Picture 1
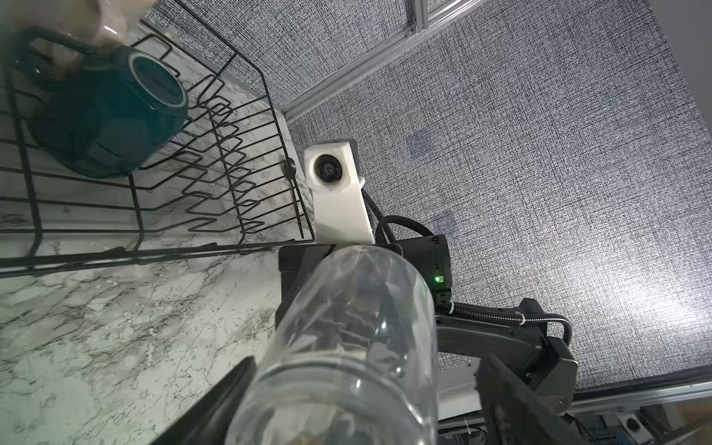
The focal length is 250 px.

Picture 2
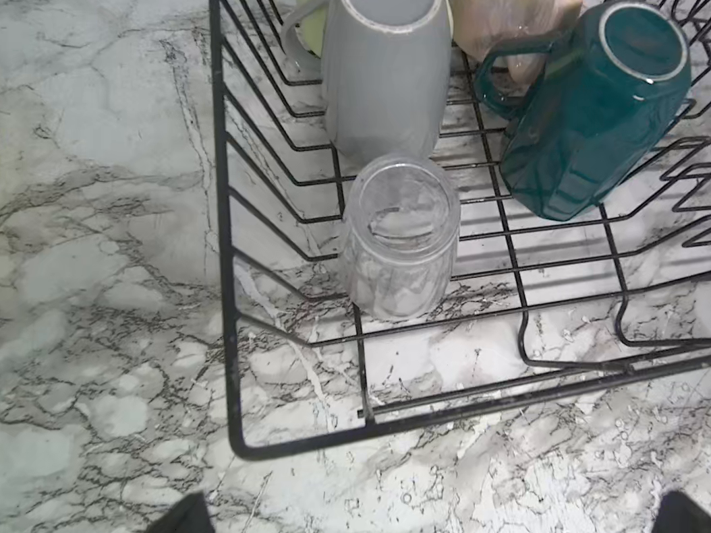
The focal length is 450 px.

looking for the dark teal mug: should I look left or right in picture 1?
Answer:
left
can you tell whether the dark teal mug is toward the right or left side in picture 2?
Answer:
right
